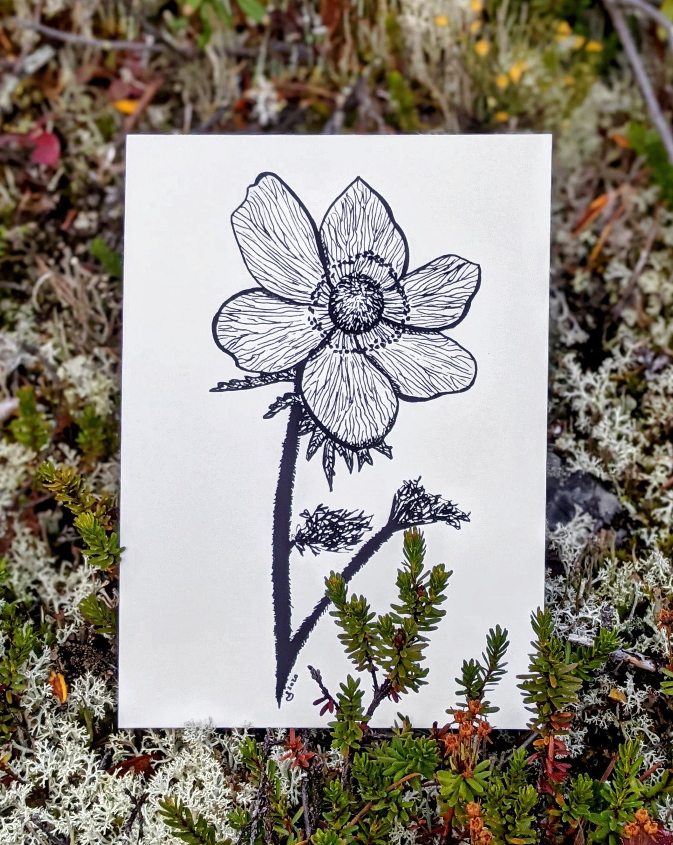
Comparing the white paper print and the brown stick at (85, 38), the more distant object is the brown stick.
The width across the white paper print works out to 13.0 cm.
